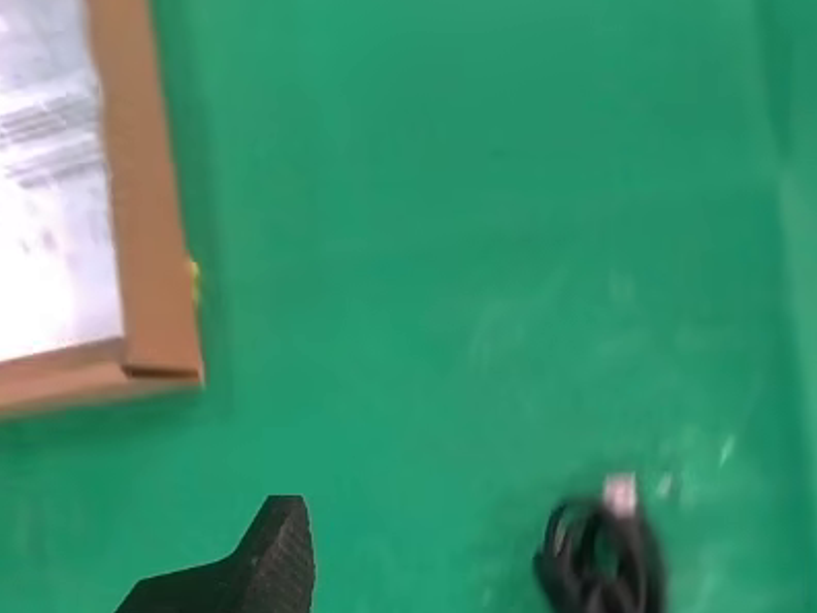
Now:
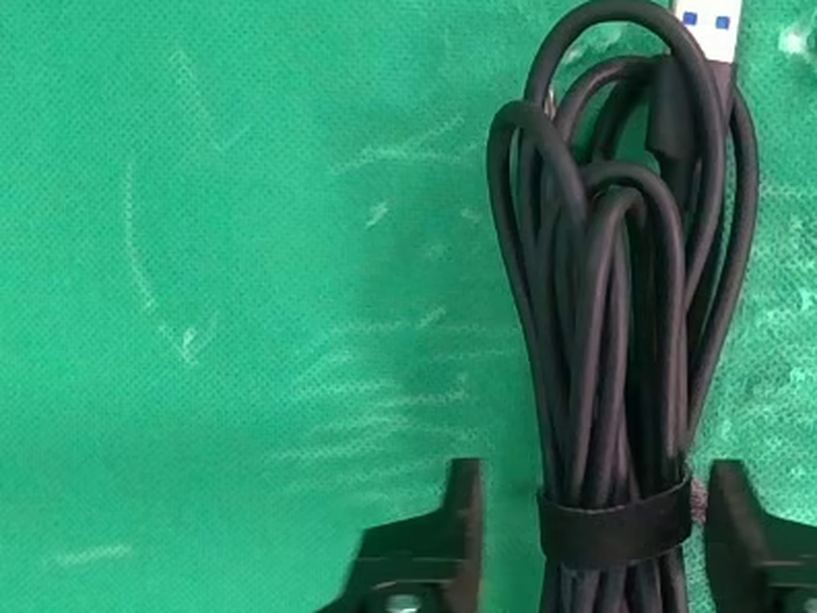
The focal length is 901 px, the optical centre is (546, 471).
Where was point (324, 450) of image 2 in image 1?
out of view
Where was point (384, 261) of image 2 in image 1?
out of view
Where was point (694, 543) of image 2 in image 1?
out of view
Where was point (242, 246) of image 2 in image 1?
out of view
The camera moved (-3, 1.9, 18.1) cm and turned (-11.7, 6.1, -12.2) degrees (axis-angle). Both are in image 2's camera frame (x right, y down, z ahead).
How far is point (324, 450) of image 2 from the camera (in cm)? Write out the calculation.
Match in image 1: out of view, so can't triangulate
Depth by eye ≈ 18.7 cm
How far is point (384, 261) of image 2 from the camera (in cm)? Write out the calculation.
Match in image 1: out of view, so can't triangulate
Depth by eye ≈ 17.5 cm
